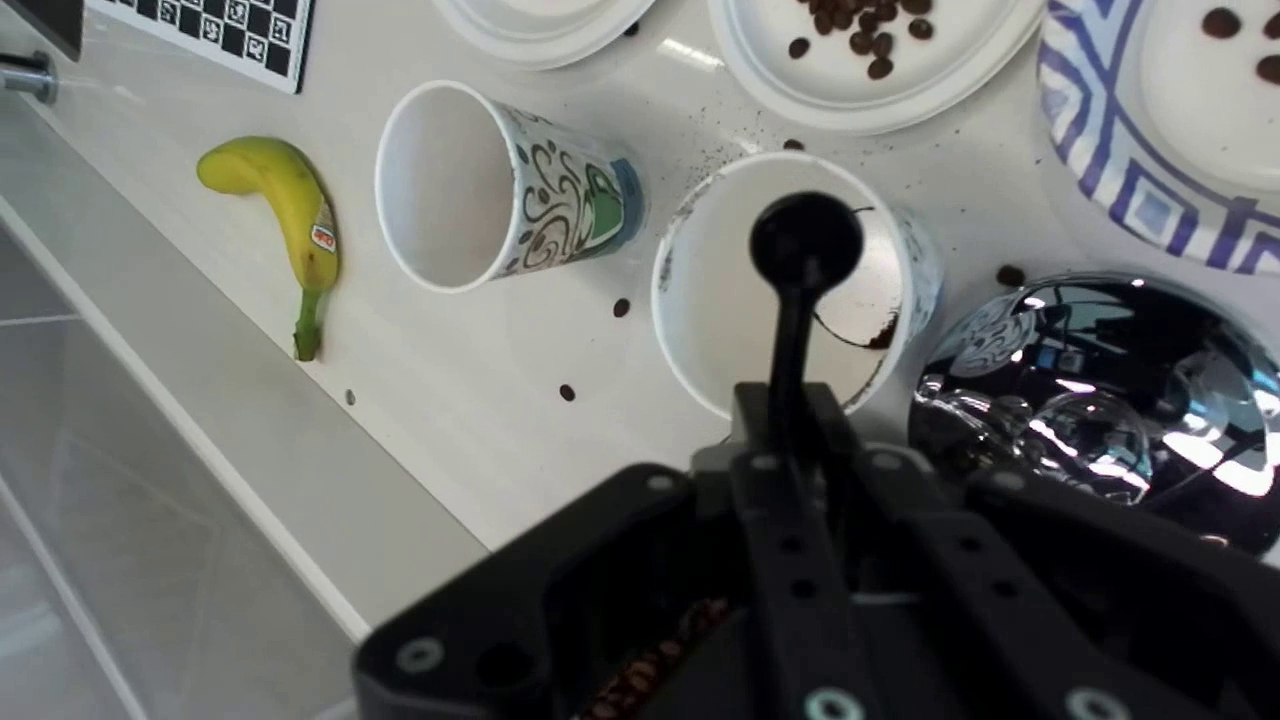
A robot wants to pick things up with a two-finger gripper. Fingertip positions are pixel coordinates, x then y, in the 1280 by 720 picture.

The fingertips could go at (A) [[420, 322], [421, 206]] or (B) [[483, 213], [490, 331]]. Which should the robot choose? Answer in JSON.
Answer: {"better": "B", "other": "finger_hits_object"}

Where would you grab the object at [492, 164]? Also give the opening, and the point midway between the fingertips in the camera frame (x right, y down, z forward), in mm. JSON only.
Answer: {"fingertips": [[528, 300], [534, 86]], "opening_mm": 90, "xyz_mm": [-49, -72, 316]}

